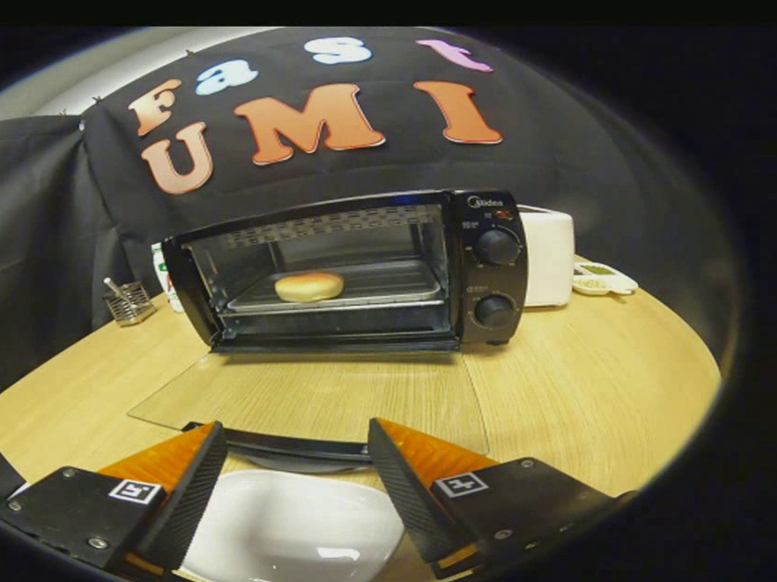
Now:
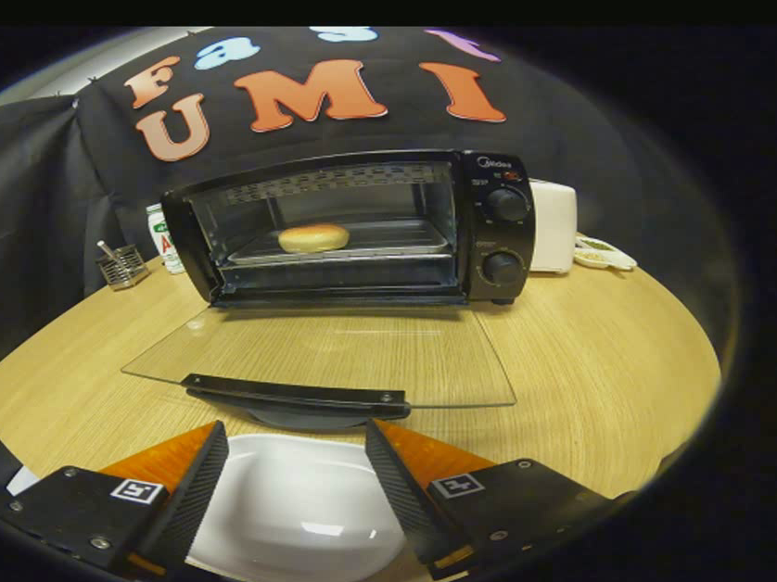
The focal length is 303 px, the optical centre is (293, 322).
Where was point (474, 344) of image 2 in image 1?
[464, 388]
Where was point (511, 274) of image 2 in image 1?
[503, 318]
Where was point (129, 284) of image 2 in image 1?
[135, 321]
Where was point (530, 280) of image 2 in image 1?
[526, 316]
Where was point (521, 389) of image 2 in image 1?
[508, 431]
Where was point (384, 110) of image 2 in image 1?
[381, 139]
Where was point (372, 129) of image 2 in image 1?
[370, 159]
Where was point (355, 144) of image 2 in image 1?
[354, 176]
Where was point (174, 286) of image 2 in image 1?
[179, 325]
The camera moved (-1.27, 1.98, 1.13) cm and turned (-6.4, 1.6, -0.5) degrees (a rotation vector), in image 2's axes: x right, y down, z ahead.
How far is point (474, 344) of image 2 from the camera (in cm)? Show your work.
In image 1: (464, 388)
Lens distortion: too large to triangulate
Depth ≈ 23.6 cm
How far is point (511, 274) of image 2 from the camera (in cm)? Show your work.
In image 1: (503, 318)
Lens distortion: too large to triangulate
Depth ≈ 21.7 cm
